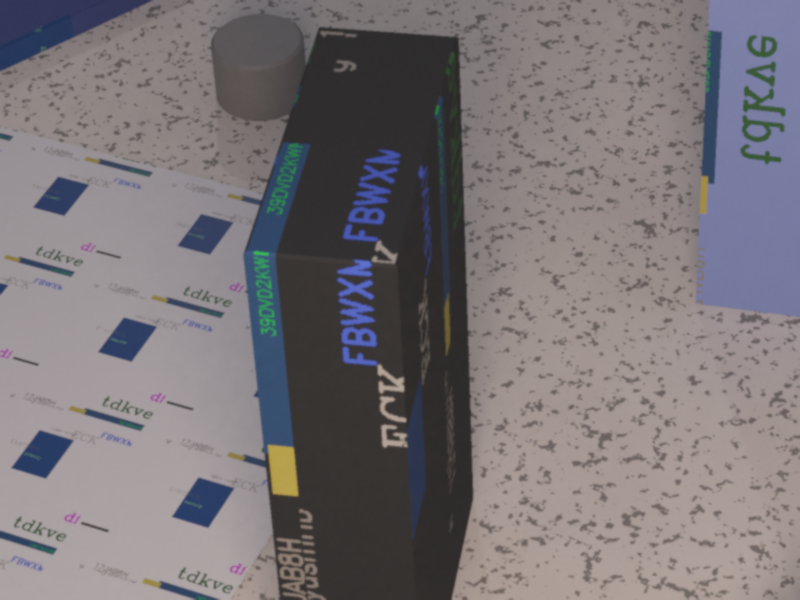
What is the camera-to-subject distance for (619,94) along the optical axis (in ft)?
3.15

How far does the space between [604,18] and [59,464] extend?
0.956 ft

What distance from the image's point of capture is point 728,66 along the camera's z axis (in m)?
0.81

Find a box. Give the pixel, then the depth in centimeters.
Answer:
(366, 323), 64.2 centimeters

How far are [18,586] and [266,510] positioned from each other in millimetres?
79

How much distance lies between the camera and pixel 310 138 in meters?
0.67

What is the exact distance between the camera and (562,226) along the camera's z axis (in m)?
0.91

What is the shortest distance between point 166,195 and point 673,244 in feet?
0.58

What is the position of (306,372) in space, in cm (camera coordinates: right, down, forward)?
(-2.3, 1.8, 65.7)

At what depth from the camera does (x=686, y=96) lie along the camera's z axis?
956mm

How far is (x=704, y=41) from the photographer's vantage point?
980 mm

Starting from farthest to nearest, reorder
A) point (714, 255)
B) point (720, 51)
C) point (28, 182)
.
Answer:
1. point (28, 182)
2. point (714, 255)
3. point (720, 51)

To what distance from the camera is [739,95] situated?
812 mm

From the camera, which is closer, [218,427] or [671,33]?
[218,427]

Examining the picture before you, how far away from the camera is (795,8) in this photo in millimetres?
786

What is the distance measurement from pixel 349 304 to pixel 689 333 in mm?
249

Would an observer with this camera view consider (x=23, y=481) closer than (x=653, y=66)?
Yes

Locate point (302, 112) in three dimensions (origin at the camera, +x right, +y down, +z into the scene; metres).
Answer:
(-0.025, -0.048, 0.673)
